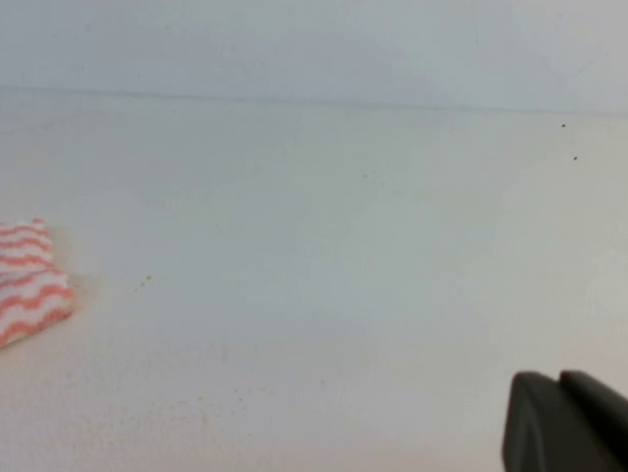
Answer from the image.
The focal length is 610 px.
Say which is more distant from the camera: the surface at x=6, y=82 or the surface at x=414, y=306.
The surface at x=6, y=82.
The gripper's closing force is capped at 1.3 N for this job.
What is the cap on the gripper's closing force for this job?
The gripper's closing force is capped at 1.3 N.
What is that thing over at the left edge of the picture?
A folded cloth
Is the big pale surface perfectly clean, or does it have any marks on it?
It has small dark specks and faint marks scattered across it.
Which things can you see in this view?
A striped cloth, a pale surface, a pale wall and dark gripper fingers
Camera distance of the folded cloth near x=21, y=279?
355 mm.
